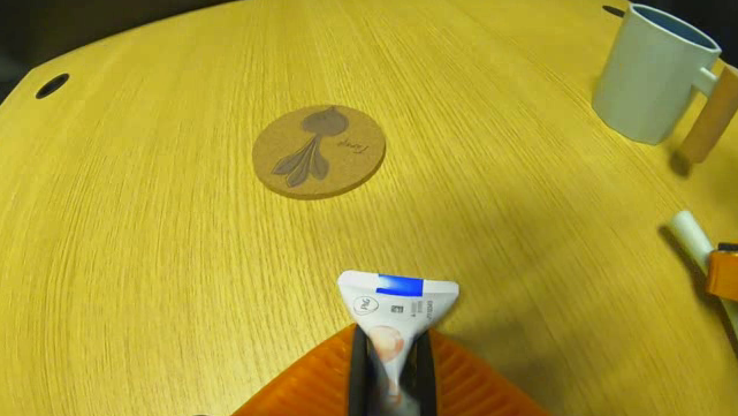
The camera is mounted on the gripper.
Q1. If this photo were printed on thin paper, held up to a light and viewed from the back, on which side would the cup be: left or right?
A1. left

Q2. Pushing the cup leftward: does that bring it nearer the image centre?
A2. yes

